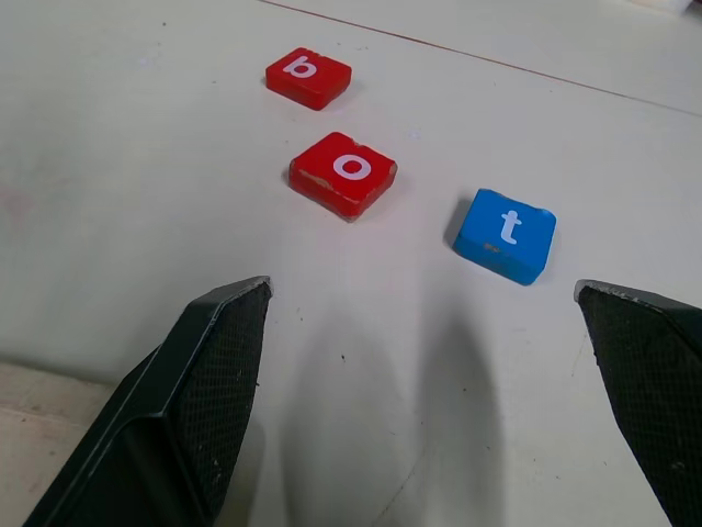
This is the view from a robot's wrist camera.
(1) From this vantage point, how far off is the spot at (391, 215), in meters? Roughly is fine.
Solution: 0.17
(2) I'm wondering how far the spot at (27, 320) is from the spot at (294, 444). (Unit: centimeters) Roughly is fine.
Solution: 8
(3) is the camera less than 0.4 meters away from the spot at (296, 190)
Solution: Yes
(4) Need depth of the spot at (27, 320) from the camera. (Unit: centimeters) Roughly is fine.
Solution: 11
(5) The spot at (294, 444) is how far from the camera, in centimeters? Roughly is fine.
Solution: 11
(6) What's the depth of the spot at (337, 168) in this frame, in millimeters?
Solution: 162
